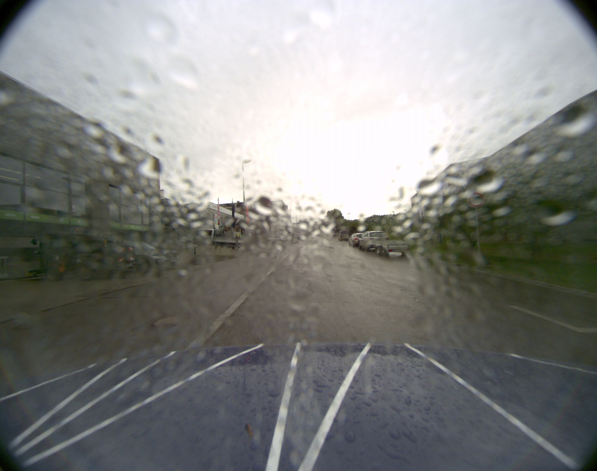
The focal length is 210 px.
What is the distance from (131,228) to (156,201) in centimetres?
326

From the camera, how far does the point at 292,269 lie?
10535 millimetres

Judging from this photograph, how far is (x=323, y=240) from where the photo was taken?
1773 inches

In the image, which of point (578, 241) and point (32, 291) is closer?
point (32, 291)

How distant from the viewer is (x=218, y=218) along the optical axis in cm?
2789

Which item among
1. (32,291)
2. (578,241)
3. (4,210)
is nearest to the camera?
(32,291)

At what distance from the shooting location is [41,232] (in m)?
10.3

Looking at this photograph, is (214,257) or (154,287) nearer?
(154,287)

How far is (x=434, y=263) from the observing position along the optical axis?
411 inches

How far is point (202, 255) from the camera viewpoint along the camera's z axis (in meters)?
17.7

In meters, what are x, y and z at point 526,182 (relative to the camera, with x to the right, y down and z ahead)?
(8.13, -1.99, 7.52)

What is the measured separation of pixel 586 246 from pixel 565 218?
25.6ft

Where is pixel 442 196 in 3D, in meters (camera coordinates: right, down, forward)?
(12.82, -3.74, 18.86)

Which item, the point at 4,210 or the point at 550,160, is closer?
the point at 550,160

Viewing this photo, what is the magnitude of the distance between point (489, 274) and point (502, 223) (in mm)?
2040

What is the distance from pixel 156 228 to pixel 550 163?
77.7 ft

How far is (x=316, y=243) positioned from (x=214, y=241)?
1871cm

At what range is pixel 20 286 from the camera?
8.15 meters

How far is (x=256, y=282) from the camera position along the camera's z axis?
751 centimetres

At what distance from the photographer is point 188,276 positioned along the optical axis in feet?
30.0

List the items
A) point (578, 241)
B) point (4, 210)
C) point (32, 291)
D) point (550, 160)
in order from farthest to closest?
1. point (578, 241)
2. point (4, 210)
3. point (550, 160)
4. point (32, 291)

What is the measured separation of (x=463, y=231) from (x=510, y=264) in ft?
11.1

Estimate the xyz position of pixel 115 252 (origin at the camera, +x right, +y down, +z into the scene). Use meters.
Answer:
(-7.14, 0.56, 8.11)
